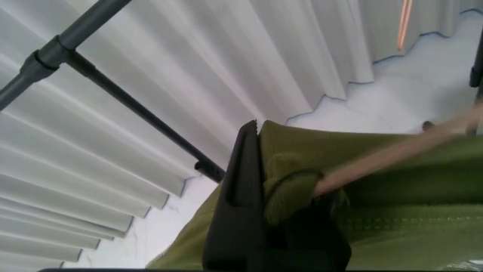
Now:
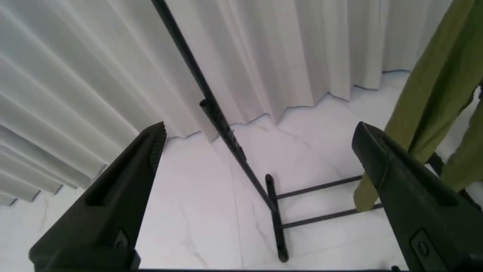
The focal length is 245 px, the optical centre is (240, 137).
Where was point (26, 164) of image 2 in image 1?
[63, 230]
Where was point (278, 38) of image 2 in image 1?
[260, 62]
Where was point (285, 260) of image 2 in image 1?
out of view
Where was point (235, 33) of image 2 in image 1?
[218, 70]
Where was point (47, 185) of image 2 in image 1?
[86, 243]
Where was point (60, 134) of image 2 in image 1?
[86, 198]
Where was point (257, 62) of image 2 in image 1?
[247, 89]
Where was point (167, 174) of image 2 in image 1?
[191, 210]
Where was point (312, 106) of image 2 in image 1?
[311, 113]
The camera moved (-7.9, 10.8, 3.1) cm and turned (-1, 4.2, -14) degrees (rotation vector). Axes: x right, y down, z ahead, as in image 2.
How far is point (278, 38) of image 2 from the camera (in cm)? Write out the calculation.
Same point in image 1: (260, 62)
Lens distortion: small
Corrected for the turn = (260, 62) rotated by (1, -4.2, 14) degrees = (260, 63)
Disparity in y = 63 - 38 = 25 px
Pixels from centre = 63 - 137 = -74 px
Depth = (focal length × move down - pixels from centre × move ahead) / disparity = (245 × 10.8 - (-74) × 3.1) / 25 = (2646 - (-229.4)) / 25 = 2875.4 / 25 = 115.0 cm
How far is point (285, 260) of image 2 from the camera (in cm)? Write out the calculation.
Same point in image 1: out of view, so can't triangulate
Depth ≈ 97.3 cm
